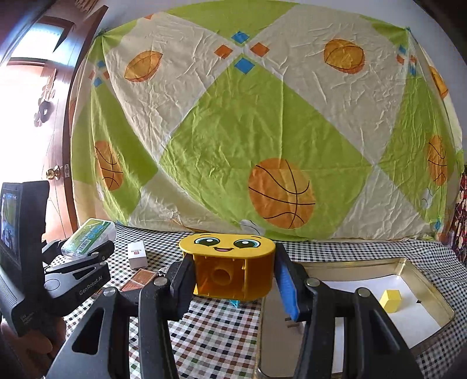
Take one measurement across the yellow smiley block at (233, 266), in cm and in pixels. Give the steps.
Real span ~ 4.7 cm
Opposite edges: (194, 263), (273, 270)
Span in pixels = sqrt((273 - 194)**2 + (270 - 263)**2) = 79 px
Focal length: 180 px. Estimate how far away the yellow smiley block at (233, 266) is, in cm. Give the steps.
Distance = focal length * real span / span in pixels = 180 * 4.7 / 79 = 10.7 cm
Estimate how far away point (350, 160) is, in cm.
34.7
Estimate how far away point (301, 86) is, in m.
0.331
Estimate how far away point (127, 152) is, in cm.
44.4
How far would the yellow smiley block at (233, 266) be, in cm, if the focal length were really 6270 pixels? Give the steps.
Distance = focal length * real span / span in pixels = 6270 * 4.7 / 79 = 373.0 cm
